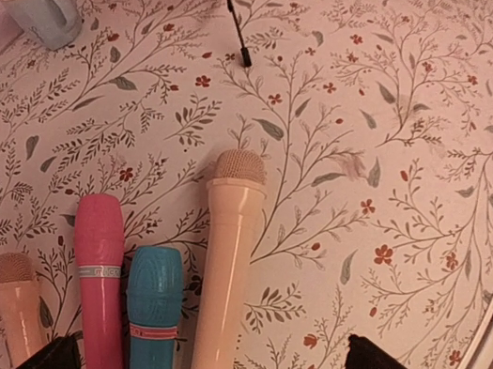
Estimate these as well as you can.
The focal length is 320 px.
Query: which one's farther from the fingertips, the blue microphone at (154, 293) or the beige microphone at (15, 284)?
Result: The beige microphone.
Query: Toward which side of the frame must the pink-headed mic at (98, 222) be moved to get to the beige microphone at (15, 284)? Say left or right.
Result: Left.
Query: Judging by the image, which way, down or up, should the blue microphone at (154, 293) go to reach the pink-headed mic?
Result: Up.
